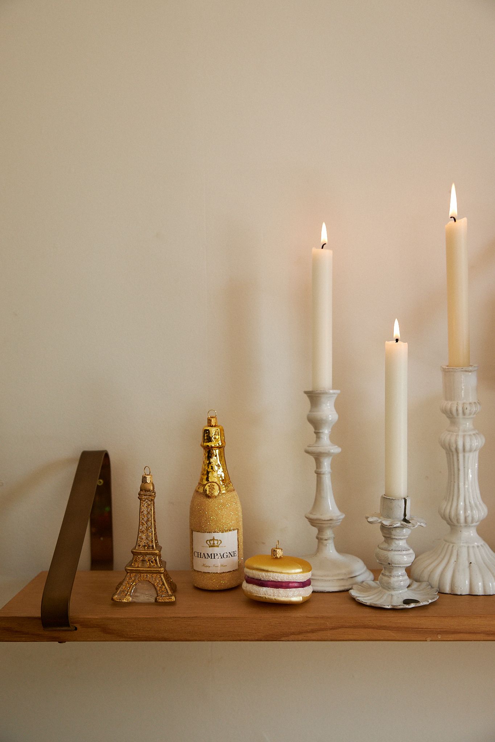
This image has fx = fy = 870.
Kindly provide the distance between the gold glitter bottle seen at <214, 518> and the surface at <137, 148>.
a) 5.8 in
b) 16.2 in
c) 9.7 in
b
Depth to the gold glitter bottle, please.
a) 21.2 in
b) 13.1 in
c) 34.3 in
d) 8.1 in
c
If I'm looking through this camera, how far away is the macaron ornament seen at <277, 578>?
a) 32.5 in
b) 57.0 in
a
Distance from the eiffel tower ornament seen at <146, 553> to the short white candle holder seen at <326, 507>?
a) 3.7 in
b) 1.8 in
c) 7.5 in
c
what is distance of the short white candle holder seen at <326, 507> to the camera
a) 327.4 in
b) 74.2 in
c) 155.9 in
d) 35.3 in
d
